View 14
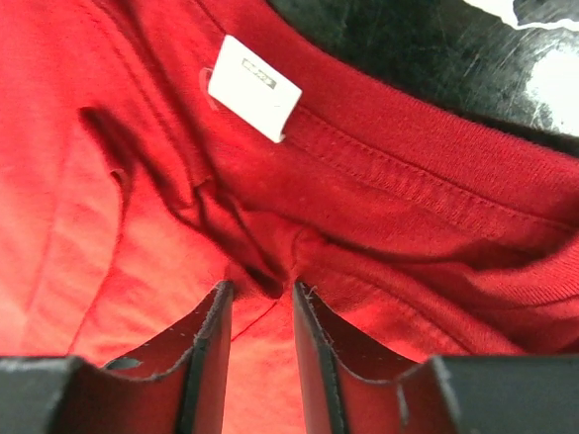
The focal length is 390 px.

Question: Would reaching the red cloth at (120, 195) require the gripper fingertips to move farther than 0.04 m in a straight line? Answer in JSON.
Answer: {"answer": true}

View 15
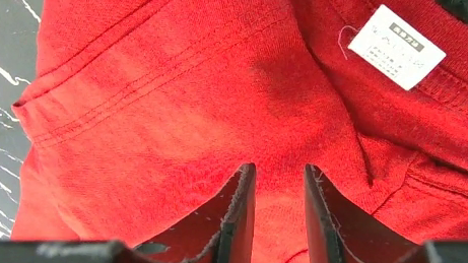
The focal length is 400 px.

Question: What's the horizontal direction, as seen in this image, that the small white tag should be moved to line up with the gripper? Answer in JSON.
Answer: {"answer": "left"}

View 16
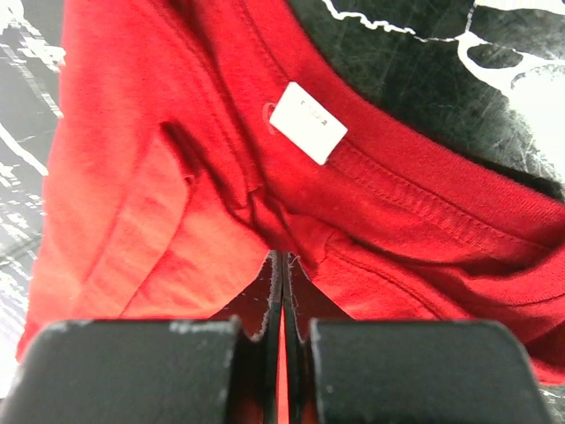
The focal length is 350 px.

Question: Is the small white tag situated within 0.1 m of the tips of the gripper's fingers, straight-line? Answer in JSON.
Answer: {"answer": true}

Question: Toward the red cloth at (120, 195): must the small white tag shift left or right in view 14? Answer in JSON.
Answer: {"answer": "left"}

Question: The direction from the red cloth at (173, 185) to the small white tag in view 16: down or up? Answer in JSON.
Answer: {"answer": "up"}

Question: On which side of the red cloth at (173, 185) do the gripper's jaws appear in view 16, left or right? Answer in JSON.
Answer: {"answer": "right"}

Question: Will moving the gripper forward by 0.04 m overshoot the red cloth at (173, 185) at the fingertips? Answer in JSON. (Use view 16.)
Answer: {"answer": true}

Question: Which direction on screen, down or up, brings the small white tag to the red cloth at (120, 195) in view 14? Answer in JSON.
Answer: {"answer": "down"}

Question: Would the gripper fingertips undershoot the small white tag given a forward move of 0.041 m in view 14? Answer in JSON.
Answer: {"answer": false}

